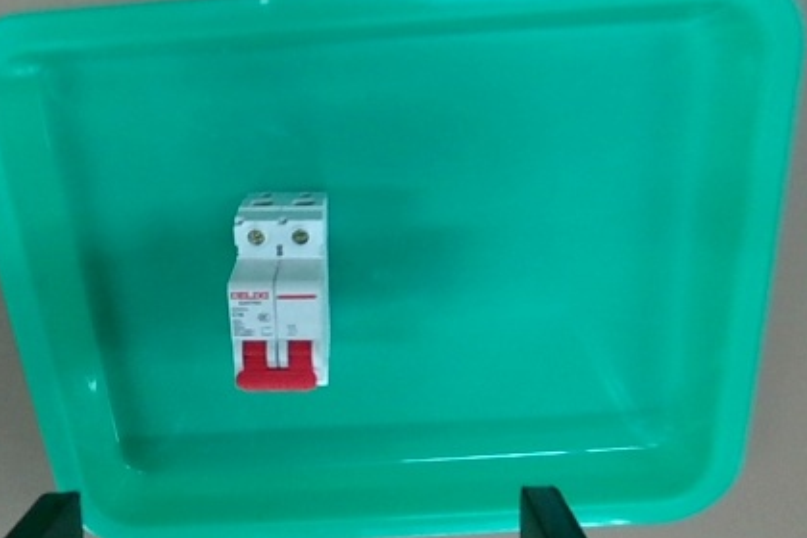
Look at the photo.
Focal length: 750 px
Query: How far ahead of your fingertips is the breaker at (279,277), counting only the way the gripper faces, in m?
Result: roughly 0.128 meters
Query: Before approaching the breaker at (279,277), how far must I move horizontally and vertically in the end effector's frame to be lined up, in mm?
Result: left: 15 millimeters, then up: 27 millimeters
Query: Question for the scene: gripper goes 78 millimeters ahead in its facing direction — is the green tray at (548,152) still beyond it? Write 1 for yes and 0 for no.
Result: 1
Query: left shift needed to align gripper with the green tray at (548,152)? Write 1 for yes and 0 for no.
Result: 0
